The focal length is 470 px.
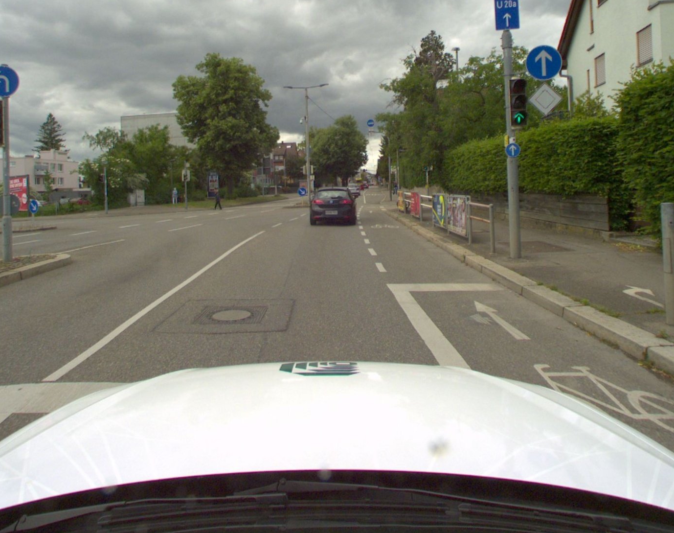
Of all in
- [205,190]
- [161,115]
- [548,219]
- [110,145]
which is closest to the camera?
[548,219]

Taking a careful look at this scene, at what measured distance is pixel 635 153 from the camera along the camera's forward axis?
25.9 feet

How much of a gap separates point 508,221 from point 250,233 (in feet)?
27.2

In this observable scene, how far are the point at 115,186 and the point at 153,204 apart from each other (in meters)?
5.71

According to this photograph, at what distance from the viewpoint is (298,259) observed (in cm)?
972

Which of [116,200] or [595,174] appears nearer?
[595,174]

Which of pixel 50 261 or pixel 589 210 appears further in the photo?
pixel 589 210

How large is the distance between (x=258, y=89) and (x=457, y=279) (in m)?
43.2

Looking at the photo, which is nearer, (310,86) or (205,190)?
(310,86)

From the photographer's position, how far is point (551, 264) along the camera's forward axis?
8.03 m

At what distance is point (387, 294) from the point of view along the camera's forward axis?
6.77m

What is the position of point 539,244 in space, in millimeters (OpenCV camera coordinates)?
(4192, -492, 10246)

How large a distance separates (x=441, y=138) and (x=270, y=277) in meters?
16.5

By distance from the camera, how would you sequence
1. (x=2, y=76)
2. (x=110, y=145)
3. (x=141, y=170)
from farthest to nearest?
(x=141, y=170) > (x=110, y=145) > (x=2, y=76)

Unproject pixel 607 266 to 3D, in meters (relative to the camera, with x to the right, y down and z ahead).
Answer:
(4.16, -0.04, 7.69)

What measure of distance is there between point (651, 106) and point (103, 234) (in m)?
15.9

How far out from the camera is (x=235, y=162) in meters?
44.4

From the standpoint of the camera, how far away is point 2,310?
6181 mm

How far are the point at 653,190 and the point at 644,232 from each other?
731 mm

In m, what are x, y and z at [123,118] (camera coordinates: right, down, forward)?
(-30.50, -20.61, 63.53)

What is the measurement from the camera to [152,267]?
9.07m

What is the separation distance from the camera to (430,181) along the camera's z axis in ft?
111

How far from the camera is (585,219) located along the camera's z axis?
11180 mm
